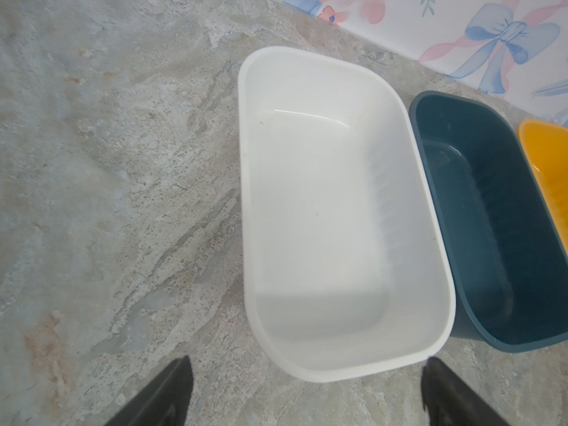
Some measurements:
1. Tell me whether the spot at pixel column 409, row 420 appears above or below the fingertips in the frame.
In the frame, the spot at pixel column 409, row 420 is below the fingertips.
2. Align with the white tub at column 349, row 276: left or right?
I'm going with right.
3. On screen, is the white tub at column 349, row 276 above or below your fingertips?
In the shot, the white tub at column 349, row 276 is above the fingertips.
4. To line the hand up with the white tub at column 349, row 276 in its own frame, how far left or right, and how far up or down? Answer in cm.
Move the gripper 4.2 centimeters to the right and 7.5 centimeters down.
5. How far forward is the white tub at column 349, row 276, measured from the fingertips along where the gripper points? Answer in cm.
About 14.3 centimeters, forward only.
